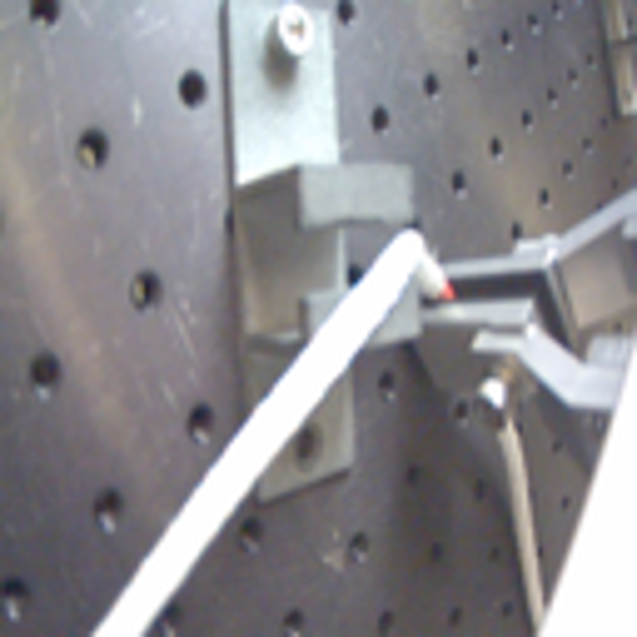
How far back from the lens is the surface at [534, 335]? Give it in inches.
4.0 inches

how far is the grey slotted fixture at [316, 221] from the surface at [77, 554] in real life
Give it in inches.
2.7 inches

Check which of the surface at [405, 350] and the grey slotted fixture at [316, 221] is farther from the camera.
the surface at [405, 350]

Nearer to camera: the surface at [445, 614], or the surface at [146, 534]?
the surface at [146, 534]

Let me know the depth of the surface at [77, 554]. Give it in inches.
3.6 inches

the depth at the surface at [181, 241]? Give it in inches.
4.1 inches

